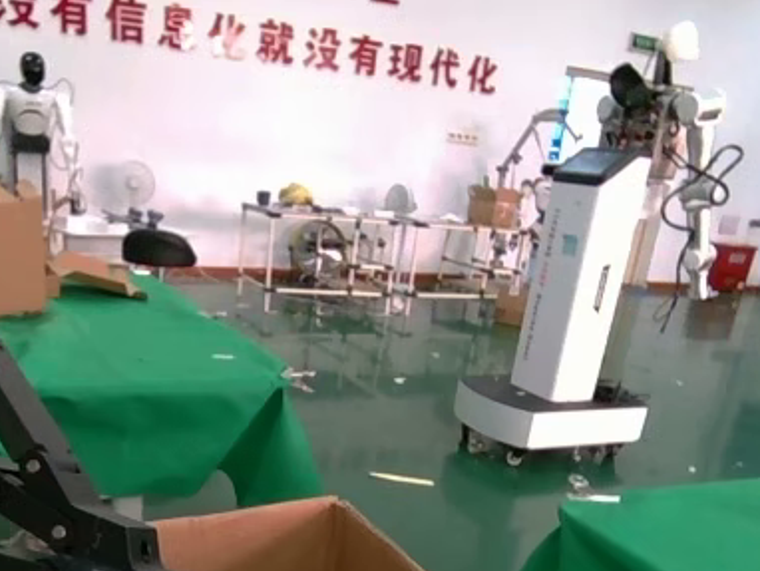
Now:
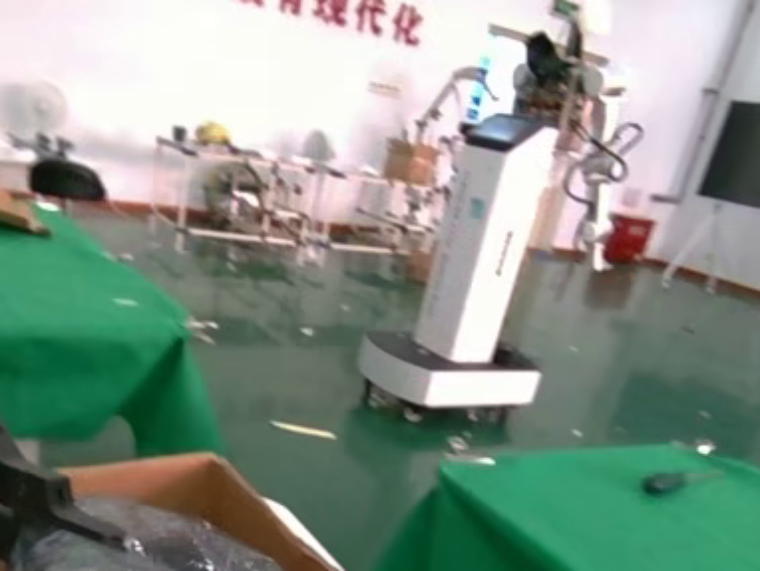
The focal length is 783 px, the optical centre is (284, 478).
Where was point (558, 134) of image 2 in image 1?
[651, 163]
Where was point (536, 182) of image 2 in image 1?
[630, 214]
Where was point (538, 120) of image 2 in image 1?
[629, 151]
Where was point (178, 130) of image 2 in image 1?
[262, 194]
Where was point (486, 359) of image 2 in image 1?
[588, 397]
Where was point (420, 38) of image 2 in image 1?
[496, 87]
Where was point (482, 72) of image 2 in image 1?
[562, 113]
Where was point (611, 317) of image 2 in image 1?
[716, 348]
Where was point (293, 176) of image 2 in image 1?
[376, 229]
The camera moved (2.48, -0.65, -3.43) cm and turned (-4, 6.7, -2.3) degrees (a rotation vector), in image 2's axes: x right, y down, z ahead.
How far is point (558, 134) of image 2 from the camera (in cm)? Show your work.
Same point in image 1: (651, 163)
Lens distortion: small
Corrected for the turn = (651, 163) rotated by (4, -6.7, 2.3) degrees = (567, 128)
Parallax in x = 567 - 558 = 9 px, too small to triangulate
Depth by eye ~ 278.5 cm
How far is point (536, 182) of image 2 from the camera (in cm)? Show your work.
Same point in image 1: (630, 214)
Lens distortion: small
Corrected for the turn = (630, 214) rotated by (4, -6.7, 2.3) degrees = (544, 177)
Parallax in x = 544 - 536 = 8 px, too small to triangulate
Depth by eye ~ 285.6 cm
